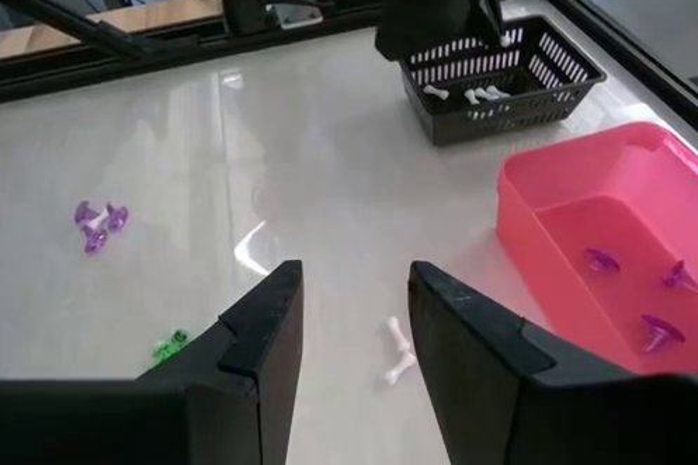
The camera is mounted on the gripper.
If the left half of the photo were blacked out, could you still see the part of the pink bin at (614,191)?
Yes.

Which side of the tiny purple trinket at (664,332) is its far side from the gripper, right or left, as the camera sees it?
Right.

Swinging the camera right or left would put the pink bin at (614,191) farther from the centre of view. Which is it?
Left.

